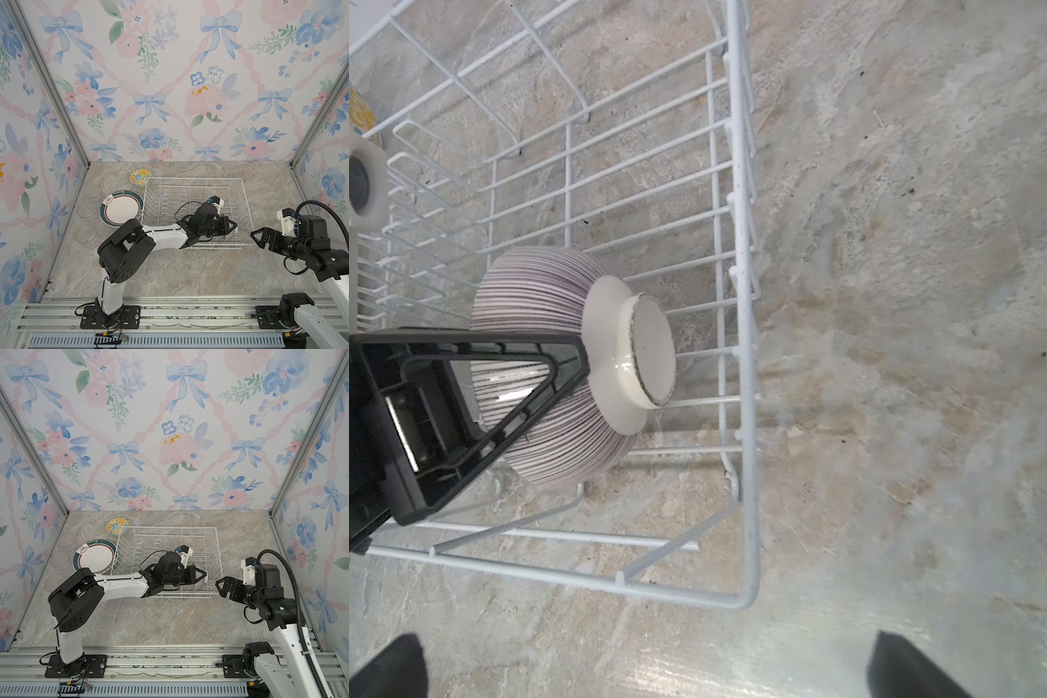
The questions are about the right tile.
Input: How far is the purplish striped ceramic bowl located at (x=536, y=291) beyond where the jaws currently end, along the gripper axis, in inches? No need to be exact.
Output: 5in.
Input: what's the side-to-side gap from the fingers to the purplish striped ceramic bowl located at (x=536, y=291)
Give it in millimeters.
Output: 46mm left.
